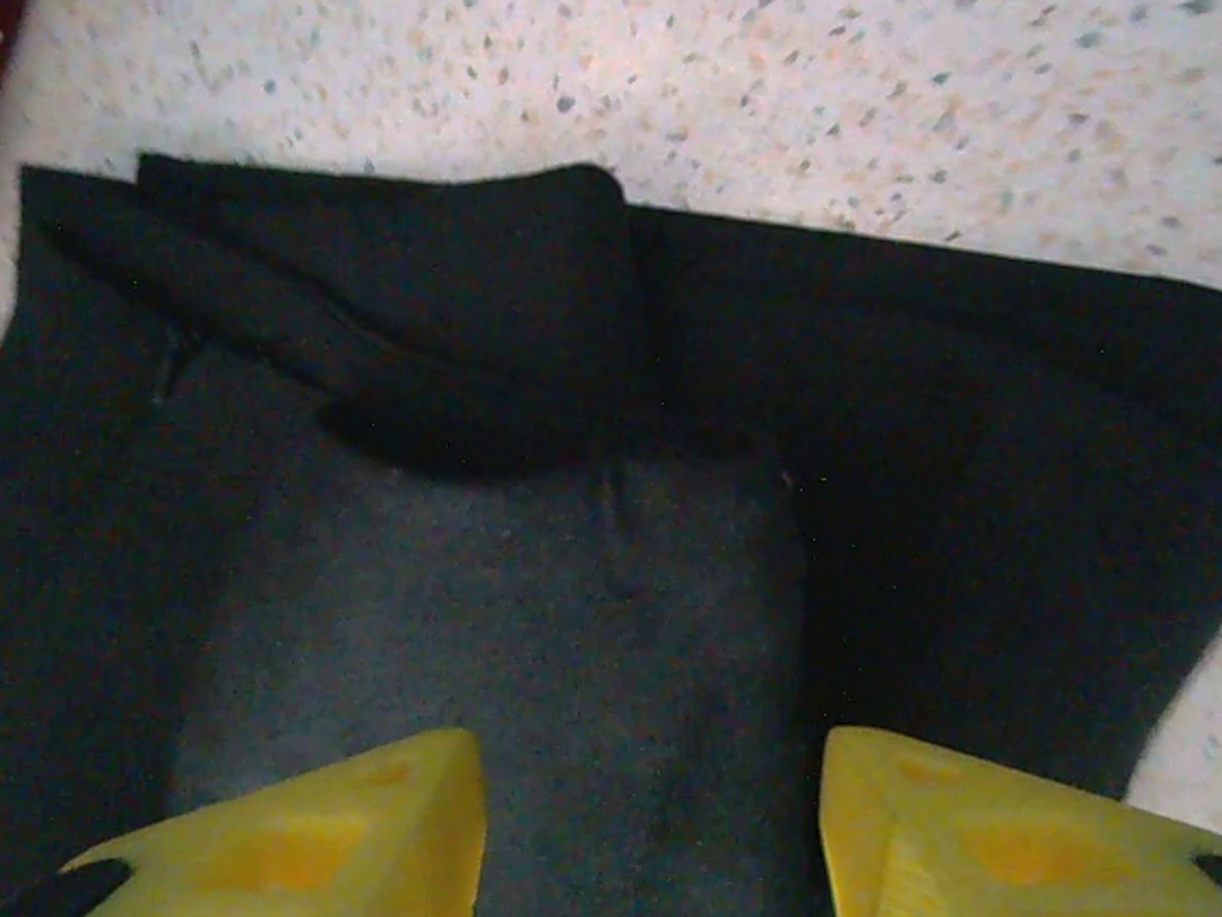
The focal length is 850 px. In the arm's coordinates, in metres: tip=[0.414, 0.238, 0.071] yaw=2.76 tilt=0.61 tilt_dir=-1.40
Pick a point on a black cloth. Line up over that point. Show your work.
Black cloth: at (1008, 435)
Spot straight below the gripper: (688, 737)
Gap right in the picture: about 0.040 m
Gap up in the picture: about 0.038 m
Picture right, in the arm's axes = (cos(yaw), sin(yaw)) = (cos(2.76), sin(2.76)) = (-0.928, 0.372)
Picture up, in the arm's axes = (-sin(yaw), cos(yaw)) = (-0.372, -0.928)
Move = gap right * picture right + gap up * picture up = 0.040 * (-0.928, 0.372) + 0.038 * (-0.372, -0.928) = (-0.051, -0.020) m
New position = tip + move = (0.414, 0.238) + (-0.051, -0.020) = (0.363, 0.218) m
Length of the move = sqrt((-0.051)^2 + (-0.020)^2) = 0.055 m
Lined up already (within 0.02 m)? 0.055 >= 0.02, so no
